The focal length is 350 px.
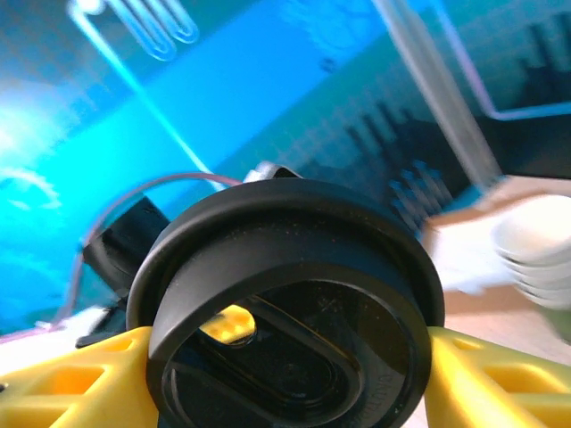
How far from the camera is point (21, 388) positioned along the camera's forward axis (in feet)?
0.210

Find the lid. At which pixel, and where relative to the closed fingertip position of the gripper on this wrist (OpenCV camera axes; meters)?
[294, 214], offset (0.001, -0.035, -0.010)

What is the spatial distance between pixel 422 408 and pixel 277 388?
46.9 centimetres

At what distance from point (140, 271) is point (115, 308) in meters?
0.291

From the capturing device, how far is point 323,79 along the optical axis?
710 millimetres

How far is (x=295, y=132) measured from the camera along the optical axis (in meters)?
0.716

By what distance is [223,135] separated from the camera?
68.5 centimetres

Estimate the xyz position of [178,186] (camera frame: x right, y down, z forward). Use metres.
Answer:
(-0.211, -0.060, 0.681)

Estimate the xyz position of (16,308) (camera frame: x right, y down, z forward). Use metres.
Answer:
(-0.513, 0.172, 0.655)

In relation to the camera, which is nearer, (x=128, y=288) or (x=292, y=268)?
(x=292, y=268)

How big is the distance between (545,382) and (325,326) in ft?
0.148

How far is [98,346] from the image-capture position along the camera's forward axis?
3.18 inches

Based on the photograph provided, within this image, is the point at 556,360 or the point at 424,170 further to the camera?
the point at 424,170

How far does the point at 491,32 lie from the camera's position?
0.585 metres

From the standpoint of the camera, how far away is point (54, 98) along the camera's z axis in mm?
610

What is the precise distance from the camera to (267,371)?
0.091 metres

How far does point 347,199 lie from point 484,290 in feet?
1.650

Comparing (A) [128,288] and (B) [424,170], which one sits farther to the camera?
(B) [424,170]
